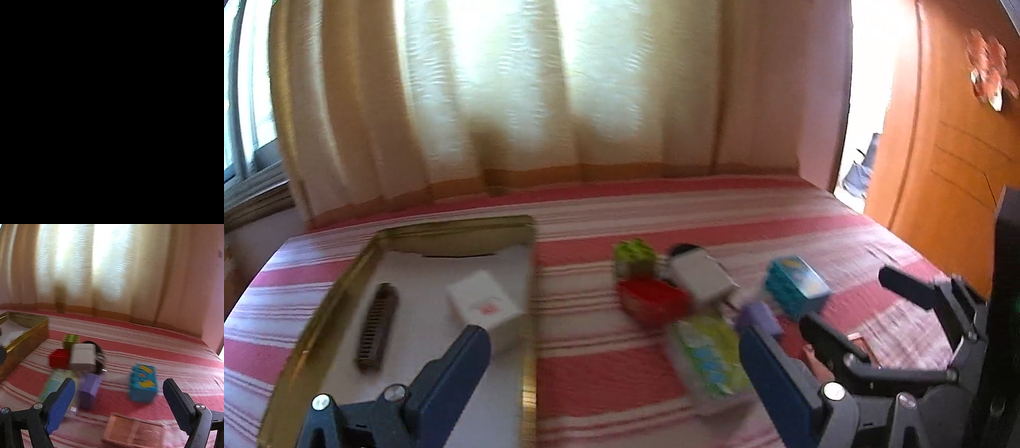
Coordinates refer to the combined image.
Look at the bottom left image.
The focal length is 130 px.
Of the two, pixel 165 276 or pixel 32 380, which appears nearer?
pixel 32 380

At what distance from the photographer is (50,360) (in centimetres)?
19.1

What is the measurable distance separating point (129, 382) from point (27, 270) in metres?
0.567

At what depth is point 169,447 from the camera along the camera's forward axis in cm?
10.8

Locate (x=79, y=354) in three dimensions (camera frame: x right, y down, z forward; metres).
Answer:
(-0.053, 0.030, 0.202)

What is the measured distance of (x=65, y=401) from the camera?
0.087 metres

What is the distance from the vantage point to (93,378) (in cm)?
16.7

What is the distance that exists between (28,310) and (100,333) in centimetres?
38.0

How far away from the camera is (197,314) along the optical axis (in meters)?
0.469

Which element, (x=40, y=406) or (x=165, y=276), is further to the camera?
(x=165, y=276)

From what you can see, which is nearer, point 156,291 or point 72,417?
point 72,417

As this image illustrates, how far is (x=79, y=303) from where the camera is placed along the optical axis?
488 millimetres

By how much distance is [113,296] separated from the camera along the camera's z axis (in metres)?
0.470

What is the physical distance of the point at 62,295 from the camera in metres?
0.489

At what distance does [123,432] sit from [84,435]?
0.159ft

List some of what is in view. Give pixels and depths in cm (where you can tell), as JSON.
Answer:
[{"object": "purple block", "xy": [88, 389], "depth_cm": 14.8}, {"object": "thin copper-coloured packet", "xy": [133, 433], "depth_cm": 11.8}, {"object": "black cord", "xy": [99, 354]}, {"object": "teal box", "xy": [143, 384], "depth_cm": 18.0}]

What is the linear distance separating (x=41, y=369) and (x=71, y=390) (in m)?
0.150

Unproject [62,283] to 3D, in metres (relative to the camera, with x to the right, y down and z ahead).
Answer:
(-0.203, -0.219, 0.471)
